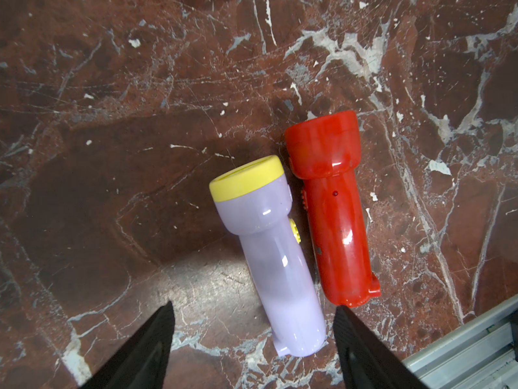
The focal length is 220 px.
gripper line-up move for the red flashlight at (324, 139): 4 centimeters to the right; 6 centimeters up
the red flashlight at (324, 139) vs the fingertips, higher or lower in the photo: higher
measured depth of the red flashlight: 12 centimeters
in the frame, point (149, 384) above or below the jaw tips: below
